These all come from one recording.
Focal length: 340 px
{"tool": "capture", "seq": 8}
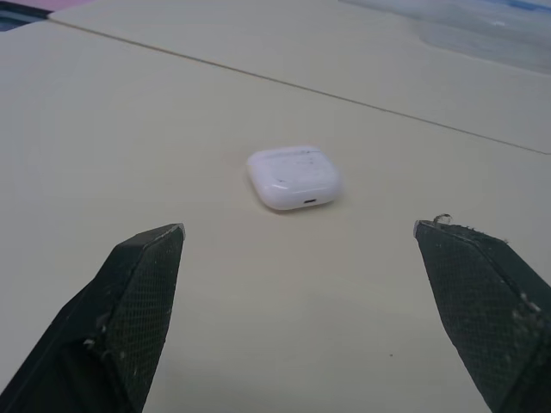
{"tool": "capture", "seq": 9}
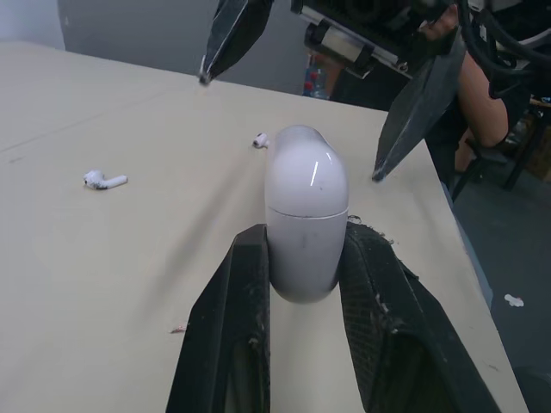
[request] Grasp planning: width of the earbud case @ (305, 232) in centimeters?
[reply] 1.9
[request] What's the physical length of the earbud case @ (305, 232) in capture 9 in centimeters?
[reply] 4.8
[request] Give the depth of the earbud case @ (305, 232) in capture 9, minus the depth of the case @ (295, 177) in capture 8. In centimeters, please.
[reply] -10.9
